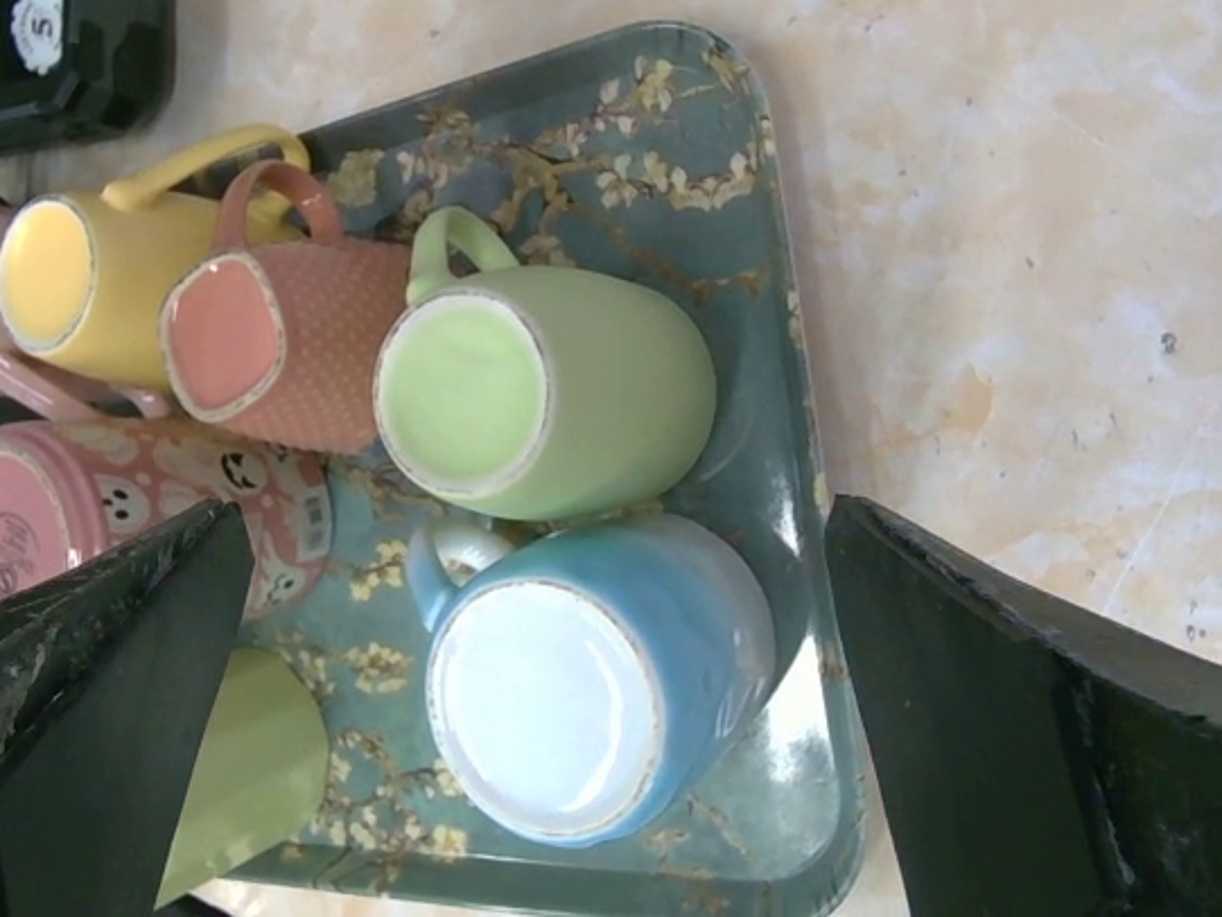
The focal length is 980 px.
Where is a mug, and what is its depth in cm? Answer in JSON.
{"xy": [604, 635], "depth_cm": 25.6}
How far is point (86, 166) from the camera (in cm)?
48.9
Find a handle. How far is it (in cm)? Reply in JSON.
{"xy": [450, 217], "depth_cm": 32.7}
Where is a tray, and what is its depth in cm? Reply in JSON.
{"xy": [604, 143], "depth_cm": 35.8}
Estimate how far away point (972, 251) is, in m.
0.30
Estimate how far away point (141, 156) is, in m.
0.47
